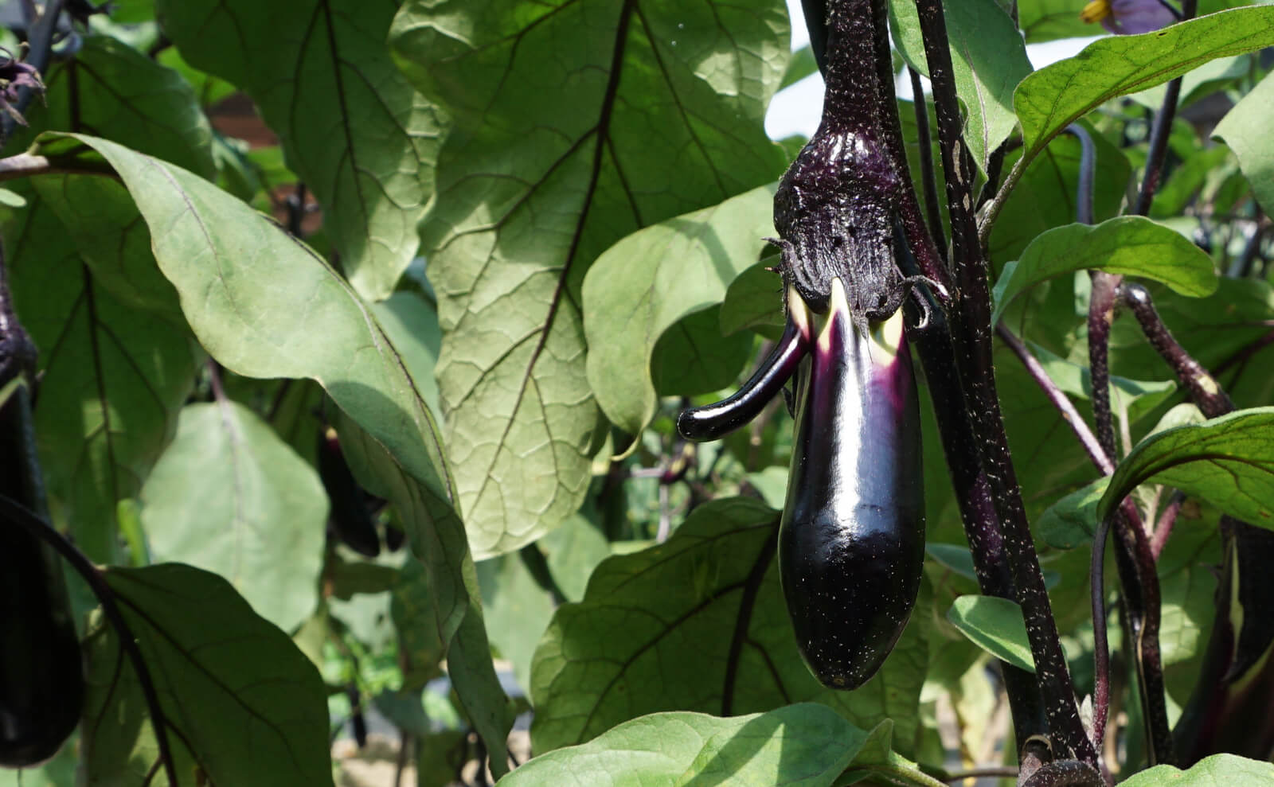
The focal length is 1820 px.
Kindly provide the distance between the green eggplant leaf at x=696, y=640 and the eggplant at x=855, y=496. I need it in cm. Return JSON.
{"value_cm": 29.4}
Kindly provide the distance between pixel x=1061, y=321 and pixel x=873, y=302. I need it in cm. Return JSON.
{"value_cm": 37.5}
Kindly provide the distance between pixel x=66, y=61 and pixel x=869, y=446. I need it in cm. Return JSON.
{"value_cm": 55.2}
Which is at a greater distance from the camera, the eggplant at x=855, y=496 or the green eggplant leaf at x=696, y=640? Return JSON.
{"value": "green eggplant leaf"}
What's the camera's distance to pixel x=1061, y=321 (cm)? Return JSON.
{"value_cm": 87.4}
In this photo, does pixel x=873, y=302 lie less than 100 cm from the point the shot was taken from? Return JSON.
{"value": true}
